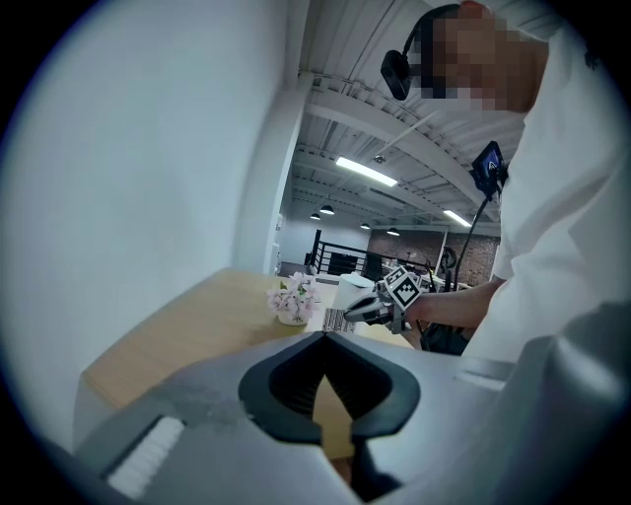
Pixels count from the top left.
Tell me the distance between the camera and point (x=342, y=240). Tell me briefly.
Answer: About 14.5 ft.
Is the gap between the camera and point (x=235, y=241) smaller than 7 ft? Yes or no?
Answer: Yes.
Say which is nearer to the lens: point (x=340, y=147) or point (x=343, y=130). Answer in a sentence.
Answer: Point (x=343, y=130) is closest.
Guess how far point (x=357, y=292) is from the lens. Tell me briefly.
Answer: 1.6 ft.
